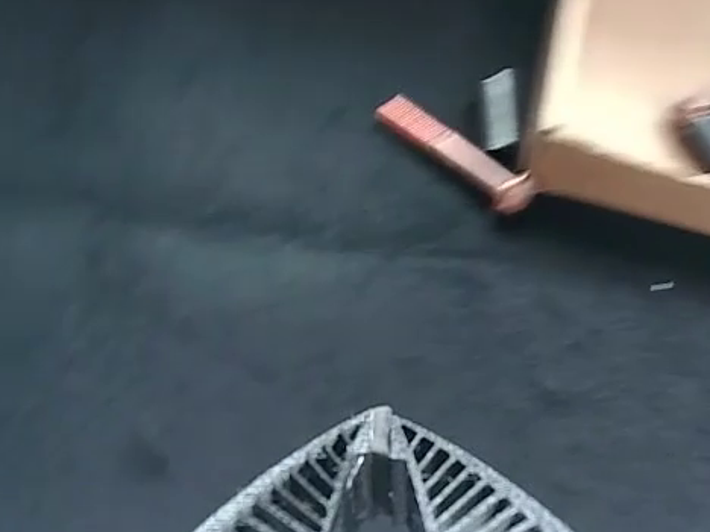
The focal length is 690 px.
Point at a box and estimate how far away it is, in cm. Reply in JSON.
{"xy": [631, 49], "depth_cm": 30.9}
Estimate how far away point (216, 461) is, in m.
0.245
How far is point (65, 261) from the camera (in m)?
0.253
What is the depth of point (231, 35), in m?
0.290
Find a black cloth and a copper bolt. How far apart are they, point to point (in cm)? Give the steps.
Black cloth: at (223, 269), depth ≈ 26.3 cm
Copper bolt: at (510, 190), depth ≈ 28.0 cm
Offset across the image ≈ 11.6 cm
Depth offset = 28.0 - 26.3 = 1.7 cm
Total distance = √(offset across the image² + depth offset²) = √(11.6² + 1.7²) = 11.7 cm
